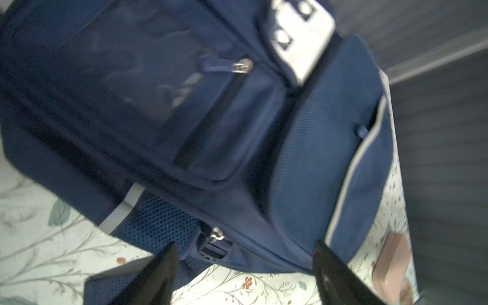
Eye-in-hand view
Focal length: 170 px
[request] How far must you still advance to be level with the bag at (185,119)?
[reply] The axial distance from the jaws to the bag at (185,119) is 7.1 cm.
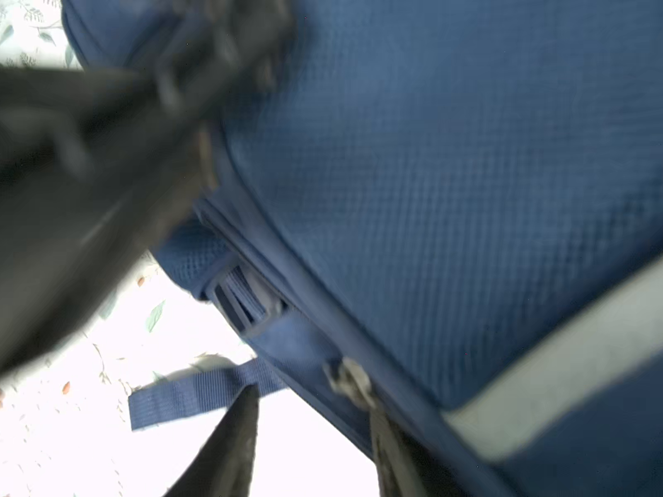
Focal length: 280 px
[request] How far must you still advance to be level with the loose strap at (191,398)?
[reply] The axial distance from the jaws to the loose strap at (191,398) is 6.3 cm.
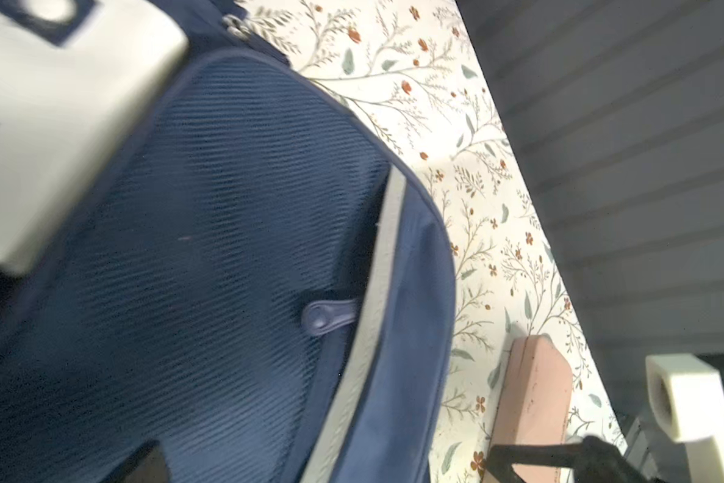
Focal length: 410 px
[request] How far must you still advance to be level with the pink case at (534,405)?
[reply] The axial distance from the jaws to the pink case at (534,405) is 21.2 cm.
